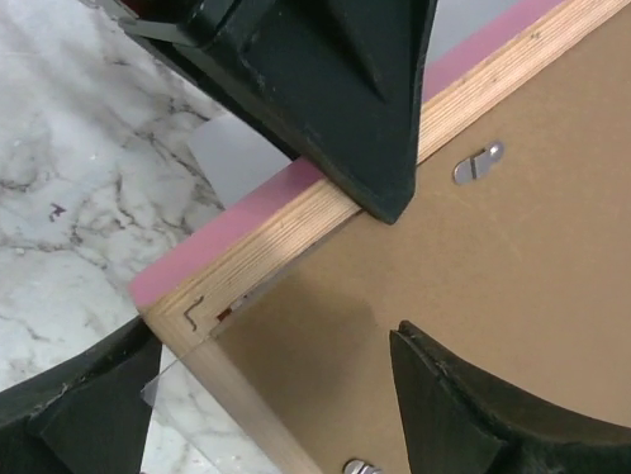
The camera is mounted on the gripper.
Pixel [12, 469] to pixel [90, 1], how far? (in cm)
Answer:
Taking depth into account, pixel [12, 469] and pixel [90, 1] are 26 cm apart.
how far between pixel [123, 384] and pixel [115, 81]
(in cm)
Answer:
Straight-line distance, pixel [123, 384] to pixel [115, 81]: 20 cm.
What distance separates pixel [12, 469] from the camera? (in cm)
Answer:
The camera's distance to pixel [12, 469] comes out to 7 cm.
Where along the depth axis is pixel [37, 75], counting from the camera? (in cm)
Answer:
Looking through the camera, pixel [37, 75] is about 25 cm away.
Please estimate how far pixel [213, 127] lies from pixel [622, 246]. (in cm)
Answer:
The distance from pixel [213, 127] to pixel [622, 246] is 21 cm.
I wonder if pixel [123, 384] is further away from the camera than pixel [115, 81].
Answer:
no
